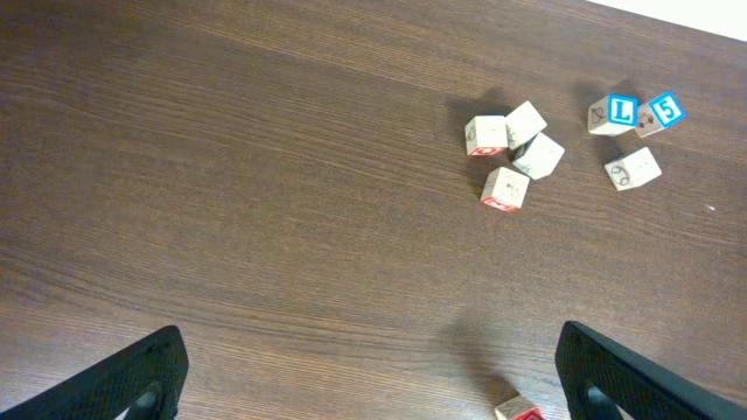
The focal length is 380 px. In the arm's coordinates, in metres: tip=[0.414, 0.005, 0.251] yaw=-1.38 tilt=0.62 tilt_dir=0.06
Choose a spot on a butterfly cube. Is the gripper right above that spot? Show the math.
Butterfly cube: at (613, 111)
Spot straight below the gripper: (345, 291)
Gap right in the image ≈ 0.260 m
Gap up in the image ≈ 0.179 m
Image right, in the arm's axes = (cos(yaw), sin(yaw)) = (cos(-1.38), sin(-1.38)) = (0.190, -0.982)
Image up, in the arm's axes = (-sin(yaw), cos(yaw)) = (0.982, 0.190)
Move = gap right × image right + gap up × image up = 0.260 × (0.190, -0.982) + 0.179 × (0.982, 0.190) = (0.225, -0.221) m
New position = tip + move = (0.414, 0.005) + (0.225, -0.221) = (0.639, -0.216) m
Distance to move = √(0.225² + (-0.221)²) = 0.315 m
Lined up (within 0.02 m)? 0.315 ≥ 0.02, so no
